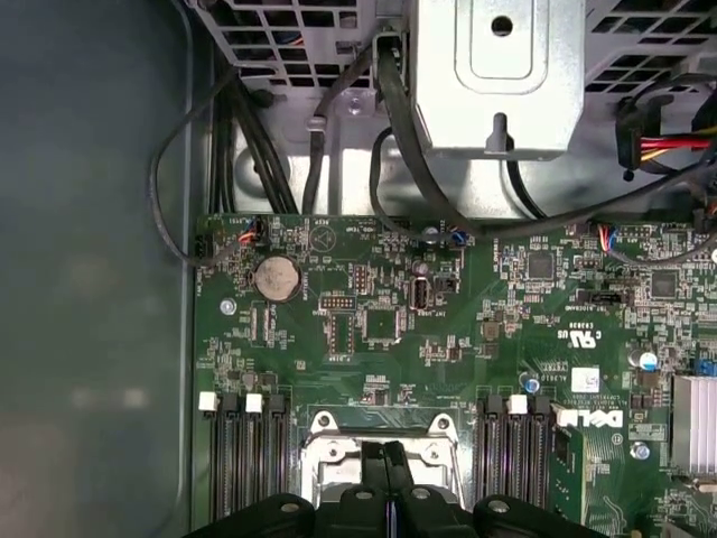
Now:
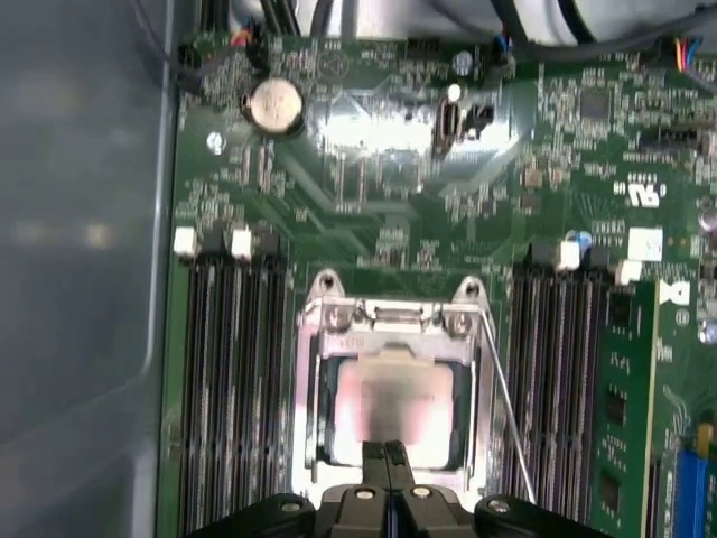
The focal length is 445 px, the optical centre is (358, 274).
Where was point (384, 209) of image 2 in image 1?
[369, 358]
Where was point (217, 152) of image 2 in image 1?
[229, 314]
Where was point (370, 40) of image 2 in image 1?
[353, 218]
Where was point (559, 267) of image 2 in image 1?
[511, 413]
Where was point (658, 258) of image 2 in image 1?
[595, 390]
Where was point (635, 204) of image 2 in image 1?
[576, 347]
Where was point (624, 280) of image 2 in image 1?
[563, 424]
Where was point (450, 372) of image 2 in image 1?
hidden
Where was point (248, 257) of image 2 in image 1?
[259, 411]
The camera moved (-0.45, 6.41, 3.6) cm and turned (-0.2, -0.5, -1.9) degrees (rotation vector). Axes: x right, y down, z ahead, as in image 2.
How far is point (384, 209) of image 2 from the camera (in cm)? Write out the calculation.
Same point in image 1: (369, 358)
Lens distortion: small
Without the rotation = (369, 358) rotated by (0.2, 0.5, 1.9) degrees = (370, 357)
Parallax in y = 357 − 209 = 148 px
Pixels from centre = 357 − 274 = 83 px
Depth = (focal length × move down − pixels from centre × move ahead) ÷ parallax = (445 × 6.41 − 83 × 3.6) ÷ 148 = (2852.45 − 298.8) ÷ 148 = 2553.65 ÷ 148 = 17.3 cm
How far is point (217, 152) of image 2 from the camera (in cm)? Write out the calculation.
Same point in image 1: (229, 314)
Lens distortion: small
Without the rotation = (229, 314) rotated by (0.2, 0.5, 1.9) degrees = (232, 308)
Parallax in y = 308 − 152 = 156 px
Pixels from centre = 308 − 274 = 34 px
Depth = (focal length × move down − pixels from centre × move ahead) ÷ parallax = (445 × 6.41 − 34 × 3.6) ÷ 156 = (2852.45 − 122.4) ÷ 156 = 2730.05 ÷ 156 = 17.5 cm
